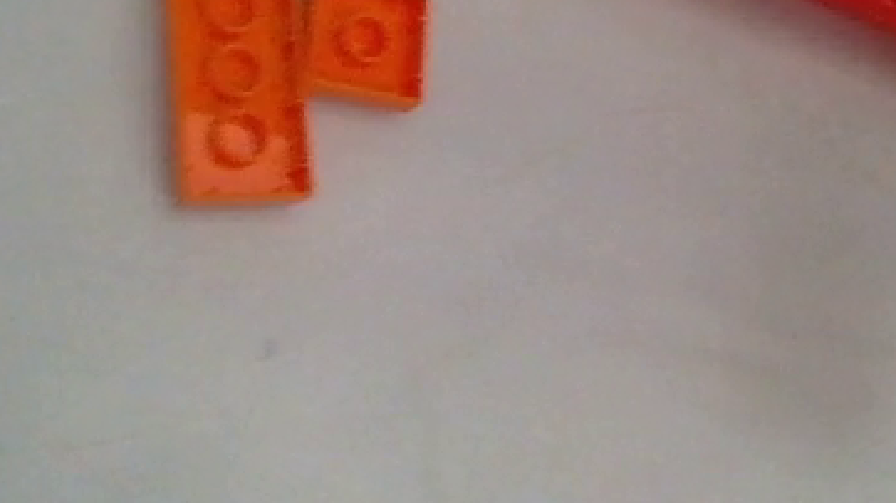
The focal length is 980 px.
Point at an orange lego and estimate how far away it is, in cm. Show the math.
Position in the image: (241, 130)
Opposite edges: (172, 71), (296, 64)
Span in pixels = sqrt((296 - 172)**2 + (71 - 64)**2) = 124 px
Real span ~ 3.1 cm
Depth = focal length * real span / span in pixels = 980 * 3.1 / 124 = 24.5 cm
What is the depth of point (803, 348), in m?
0.316
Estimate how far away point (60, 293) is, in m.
0.219
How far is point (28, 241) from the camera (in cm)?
21.7
